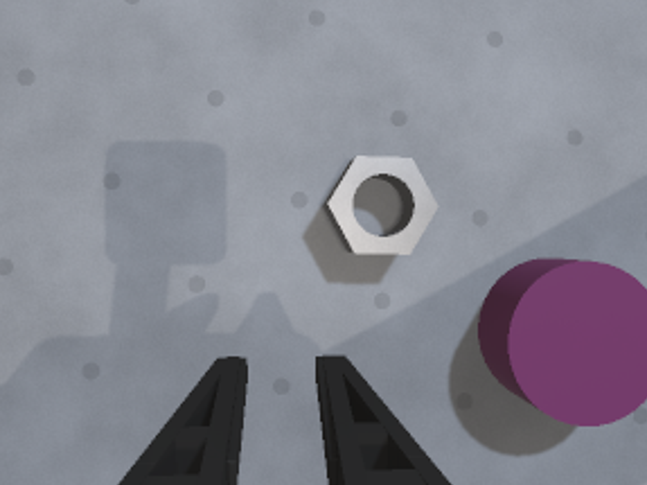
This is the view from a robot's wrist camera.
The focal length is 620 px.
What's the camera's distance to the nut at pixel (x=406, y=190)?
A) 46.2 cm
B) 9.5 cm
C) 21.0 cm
C
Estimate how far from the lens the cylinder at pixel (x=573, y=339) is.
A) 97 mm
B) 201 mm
B
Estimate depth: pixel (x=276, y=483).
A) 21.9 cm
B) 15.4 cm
A
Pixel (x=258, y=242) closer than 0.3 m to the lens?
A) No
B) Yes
B
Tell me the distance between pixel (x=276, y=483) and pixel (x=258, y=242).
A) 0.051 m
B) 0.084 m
B
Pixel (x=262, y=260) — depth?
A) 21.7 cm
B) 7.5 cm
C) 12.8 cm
A
